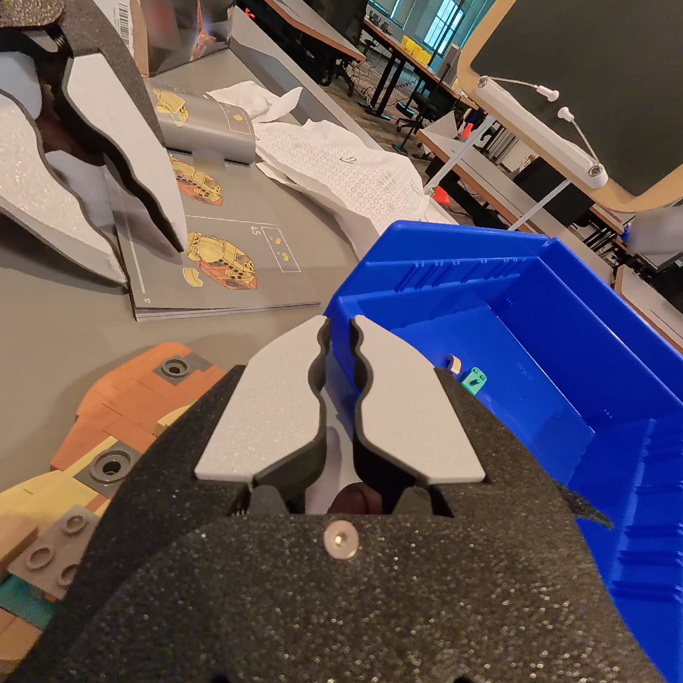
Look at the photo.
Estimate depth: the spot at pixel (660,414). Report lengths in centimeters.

roughly 27.9 centimetres

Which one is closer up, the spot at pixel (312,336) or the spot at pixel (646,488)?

the spot at pixel (312,336)

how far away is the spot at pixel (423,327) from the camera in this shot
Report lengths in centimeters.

roughly 28.3 centimetres

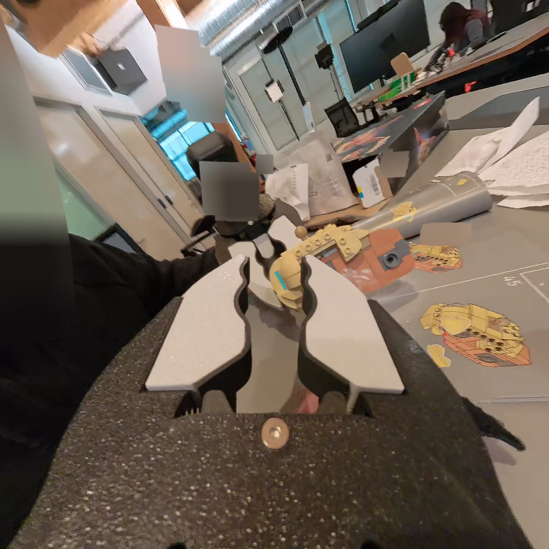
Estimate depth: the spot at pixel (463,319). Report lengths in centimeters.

roughly 16.7 centimetres

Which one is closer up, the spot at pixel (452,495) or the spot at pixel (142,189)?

the spot at pixel (452,495)

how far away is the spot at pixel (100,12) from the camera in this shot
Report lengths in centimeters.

roughly 242.4 centimetres

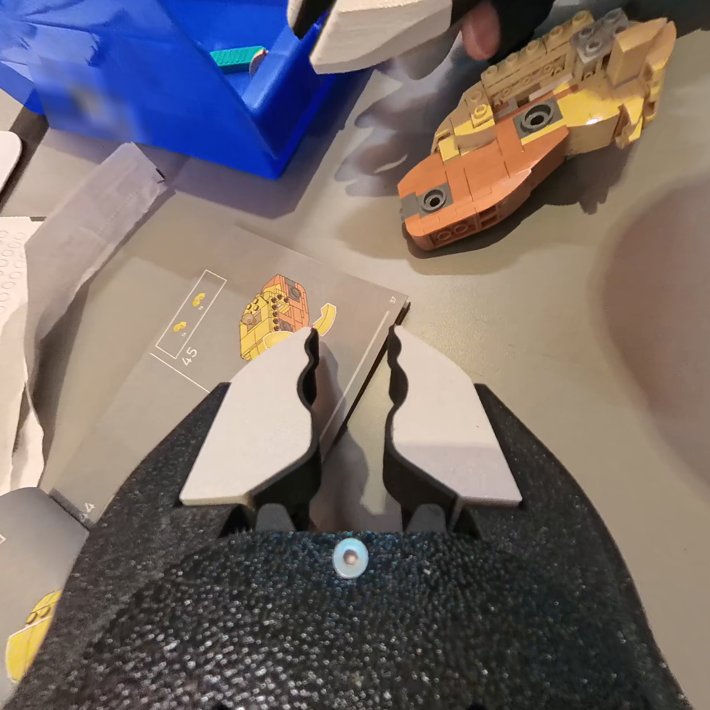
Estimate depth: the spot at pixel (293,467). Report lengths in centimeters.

roughly 6.7 centimetres

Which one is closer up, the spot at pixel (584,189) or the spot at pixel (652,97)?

the spot at pixel (652,97)

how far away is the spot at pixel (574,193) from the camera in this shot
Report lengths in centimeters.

roughly 15.4 centimetres

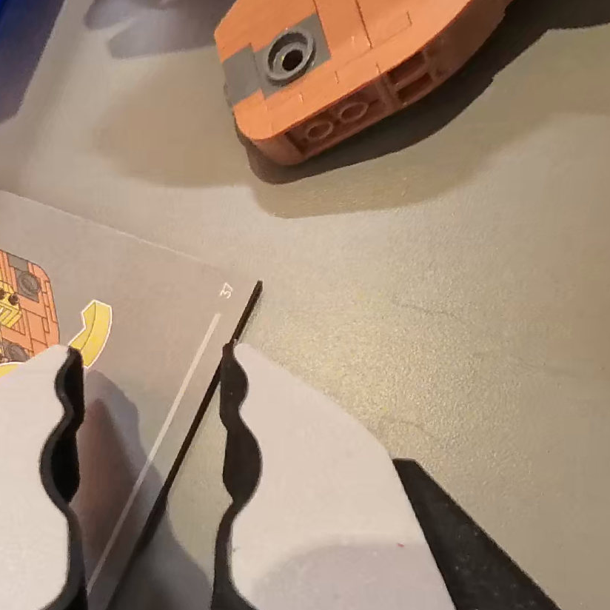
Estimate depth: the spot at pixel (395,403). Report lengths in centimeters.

roughly 14.2 centimetres

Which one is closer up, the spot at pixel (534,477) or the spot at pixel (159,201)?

the spot at pixel (534,477)

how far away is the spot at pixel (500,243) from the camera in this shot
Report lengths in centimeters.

roughly 15.3 centimetres

